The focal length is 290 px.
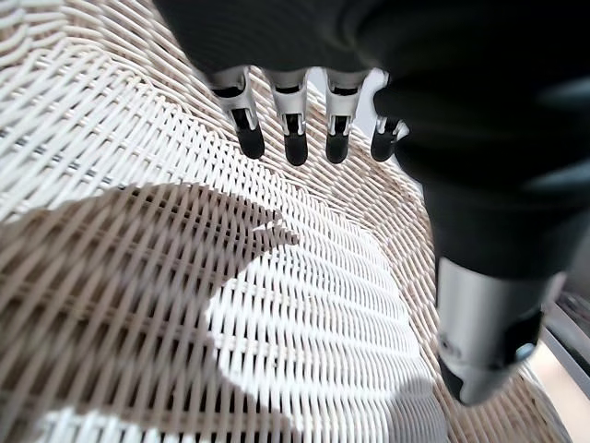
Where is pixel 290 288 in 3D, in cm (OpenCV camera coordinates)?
(-0.7, 3.1, 17.9)

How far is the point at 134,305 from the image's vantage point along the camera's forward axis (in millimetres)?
113

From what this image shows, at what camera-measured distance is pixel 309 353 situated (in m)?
0.159

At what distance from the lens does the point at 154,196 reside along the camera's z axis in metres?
0.150

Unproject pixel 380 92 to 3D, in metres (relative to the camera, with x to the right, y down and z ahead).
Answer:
(0.016, -0.030, 0.060)

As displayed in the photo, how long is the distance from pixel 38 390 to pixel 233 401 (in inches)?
2.52

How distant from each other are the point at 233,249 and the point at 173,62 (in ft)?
0.434

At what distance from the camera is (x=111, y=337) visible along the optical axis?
103 millimetres

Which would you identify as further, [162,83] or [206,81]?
[162,83]

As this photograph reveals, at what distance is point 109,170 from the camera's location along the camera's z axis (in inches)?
5.49

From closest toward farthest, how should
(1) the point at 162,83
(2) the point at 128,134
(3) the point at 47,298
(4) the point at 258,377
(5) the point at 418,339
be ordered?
(3) the point at 47,298 < (4) the point at 258,377 < (2) the point at 128,134 < (1) the point at 162,83 < (5) the point at 418,339

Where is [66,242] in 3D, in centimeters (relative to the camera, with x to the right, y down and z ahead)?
(-8.9, 0.1, 11.0)

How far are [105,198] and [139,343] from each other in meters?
0.067

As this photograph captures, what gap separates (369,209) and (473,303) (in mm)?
238

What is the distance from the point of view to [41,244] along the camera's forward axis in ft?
0.342

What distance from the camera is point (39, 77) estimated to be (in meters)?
0.140

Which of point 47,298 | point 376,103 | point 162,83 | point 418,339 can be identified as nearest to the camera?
point 376,103

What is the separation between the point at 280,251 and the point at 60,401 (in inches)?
5.04

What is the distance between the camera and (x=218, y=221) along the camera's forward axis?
0.173 metres

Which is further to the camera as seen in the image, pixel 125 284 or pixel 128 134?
pixel 128 134

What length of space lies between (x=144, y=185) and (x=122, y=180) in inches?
0.40

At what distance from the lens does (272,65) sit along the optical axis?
0.074 meters

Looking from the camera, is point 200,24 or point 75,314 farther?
point 75,314
